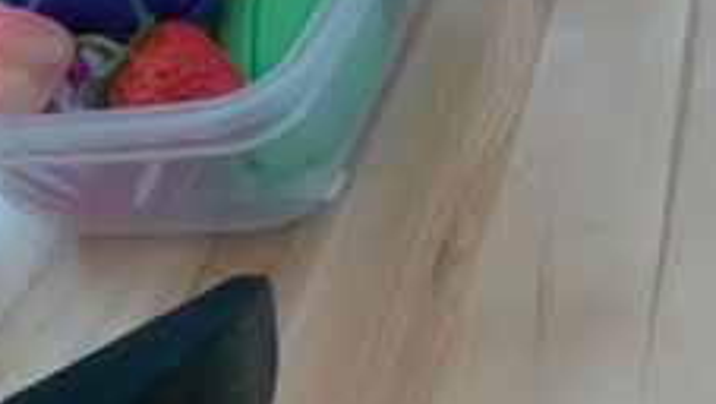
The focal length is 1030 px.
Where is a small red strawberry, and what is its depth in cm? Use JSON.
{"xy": [175, 67], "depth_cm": 24.4}
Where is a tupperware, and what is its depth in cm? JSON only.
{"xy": [342, 80], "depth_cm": 27.3}
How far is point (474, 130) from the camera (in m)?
0.293
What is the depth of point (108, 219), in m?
0.278
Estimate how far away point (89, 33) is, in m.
0.262
